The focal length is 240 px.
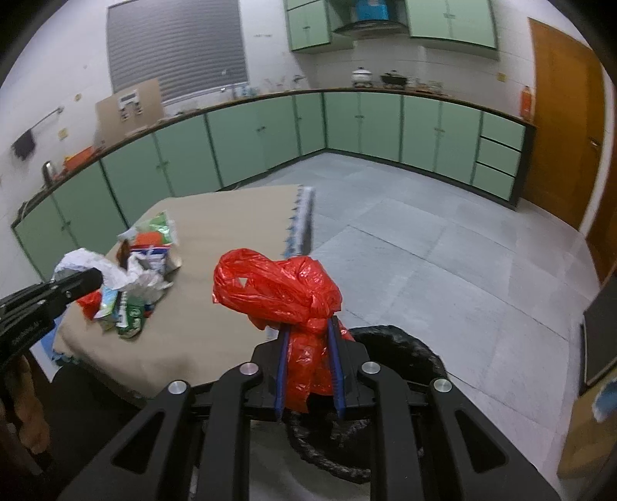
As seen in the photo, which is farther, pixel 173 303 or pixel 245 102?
pixel 245 102

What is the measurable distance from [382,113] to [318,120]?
2.433 feet

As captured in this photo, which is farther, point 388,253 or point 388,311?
point 388,253

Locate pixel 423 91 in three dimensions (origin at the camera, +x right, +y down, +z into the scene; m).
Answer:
(1.017, -1.505, 1.500)

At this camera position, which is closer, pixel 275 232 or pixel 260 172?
pixel 275 232

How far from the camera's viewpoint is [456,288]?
3.042 ft

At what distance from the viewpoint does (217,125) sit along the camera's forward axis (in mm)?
1541

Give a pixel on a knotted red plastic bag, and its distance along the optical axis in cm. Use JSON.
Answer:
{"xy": [278, 289], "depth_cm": 10.7}

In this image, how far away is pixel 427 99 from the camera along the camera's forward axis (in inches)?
56.63

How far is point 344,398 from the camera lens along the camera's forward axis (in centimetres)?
6.6

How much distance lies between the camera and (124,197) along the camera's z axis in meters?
1.263

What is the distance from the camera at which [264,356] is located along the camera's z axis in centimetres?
8.9

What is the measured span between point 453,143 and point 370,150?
0.874 m

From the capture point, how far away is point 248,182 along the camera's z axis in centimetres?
203.1

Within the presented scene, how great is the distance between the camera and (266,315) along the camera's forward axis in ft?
0.345

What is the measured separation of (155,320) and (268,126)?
2.038m

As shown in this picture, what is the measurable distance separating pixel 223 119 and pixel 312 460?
2052 millimetres

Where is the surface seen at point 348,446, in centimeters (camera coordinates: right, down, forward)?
(9.3, 43.1, 42.2)
